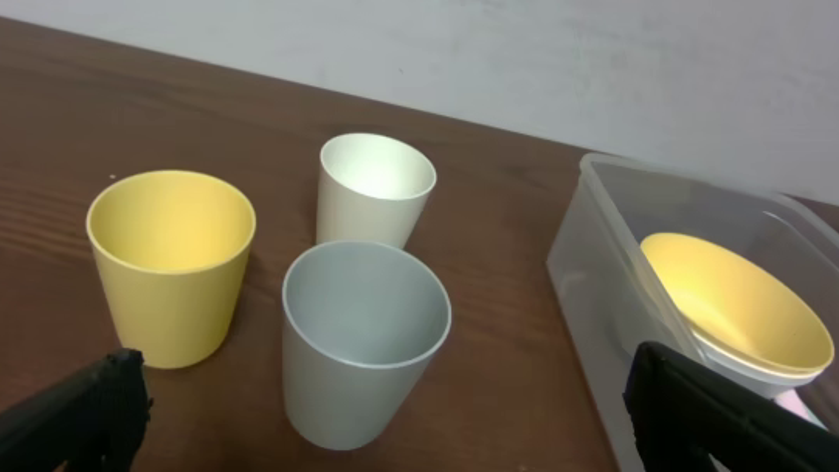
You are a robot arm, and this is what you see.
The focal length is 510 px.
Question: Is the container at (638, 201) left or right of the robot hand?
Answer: right

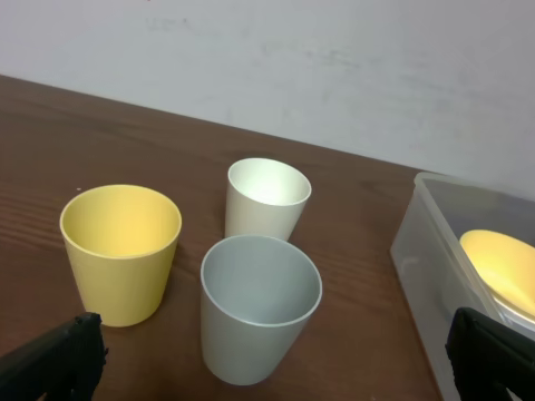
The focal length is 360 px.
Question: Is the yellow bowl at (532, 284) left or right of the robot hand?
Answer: right

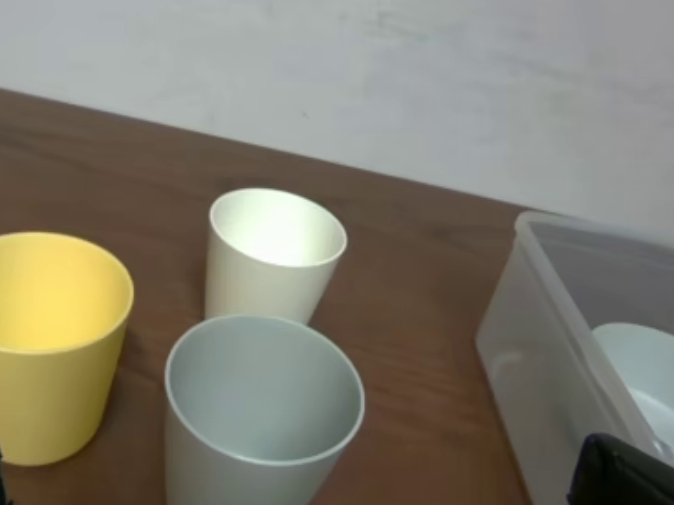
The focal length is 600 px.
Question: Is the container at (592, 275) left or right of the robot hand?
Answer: right

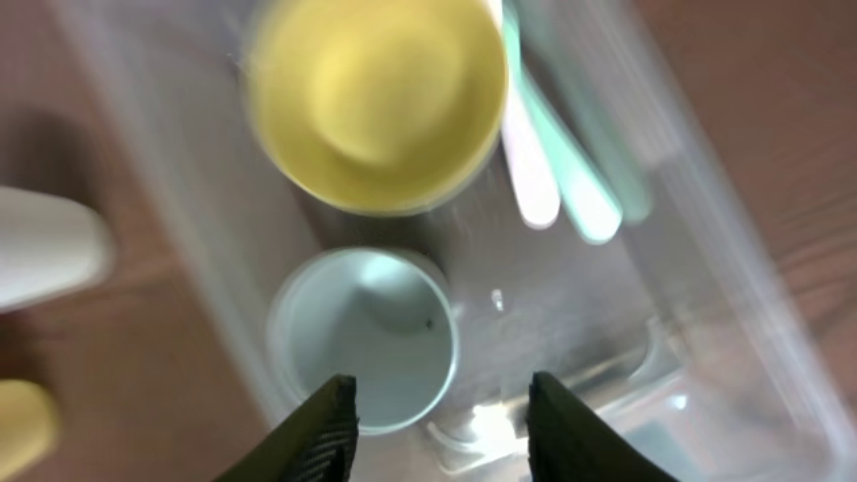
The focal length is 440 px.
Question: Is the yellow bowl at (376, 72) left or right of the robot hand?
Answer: left

